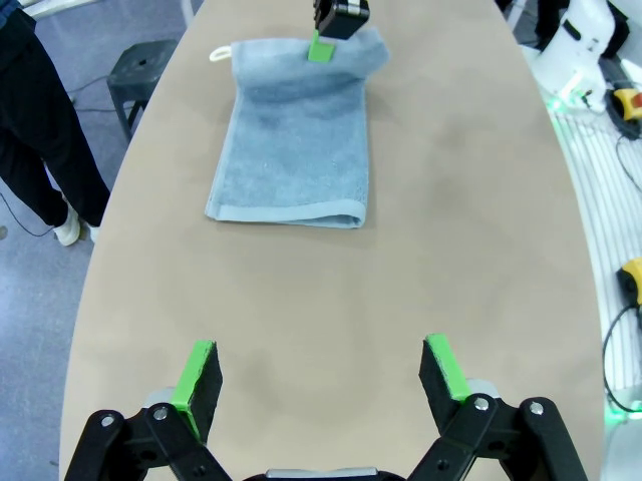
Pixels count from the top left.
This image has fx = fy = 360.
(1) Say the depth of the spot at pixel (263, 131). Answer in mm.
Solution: Approx. 418 mm
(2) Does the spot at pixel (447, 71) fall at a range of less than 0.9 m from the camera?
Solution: Yes
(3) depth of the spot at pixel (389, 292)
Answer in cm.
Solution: Approx. 34.9 cm
